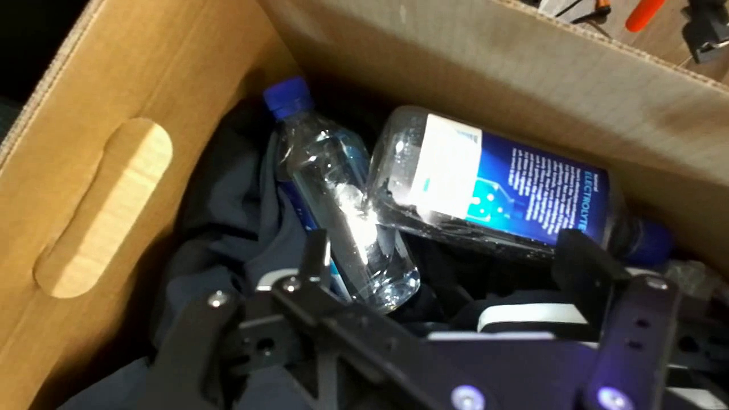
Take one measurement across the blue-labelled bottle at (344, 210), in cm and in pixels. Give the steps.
Physical span ≈ 18.1 cm
Edge pixels: (281, 83), (394, 309)
Span in pixels = √((394 - 281)² + (309 - 83)²) = 253 px
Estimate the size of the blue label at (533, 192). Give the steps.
Physical span ≈ 7.1 cm
Edge pixels: (477, 177), (606, 213)
Span in pixels = √((606 - 477)² + (213 - 177)²) = 134 px
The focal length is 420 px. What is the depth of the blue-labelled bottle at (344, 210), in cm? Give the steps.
Depth = focal length × physical span / span in pixels = 420 × 18.1 / 253 = 30.0 cm
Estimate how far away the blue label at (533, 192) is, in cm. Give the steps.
Depth = focal length × physical span / span in pixels = 420 × 7.1 / 134 = 22.3 cm
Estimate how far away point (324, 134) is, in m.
0.28
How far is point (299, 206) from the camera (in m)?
0.28
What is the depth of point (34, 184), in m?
0.19
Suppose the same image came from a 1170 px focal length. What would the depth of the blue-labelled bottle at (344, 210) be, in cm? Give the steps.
Depth = focal length × physical span / span in pixels = 1170 × 18.1 / 253 = 83.7 cm
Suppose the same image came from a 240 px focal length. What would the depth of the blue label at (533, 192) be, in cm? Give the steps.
Depth = focal length × physical span / span in pixels = 240 × 7.1 / 134 = 12.7 cm
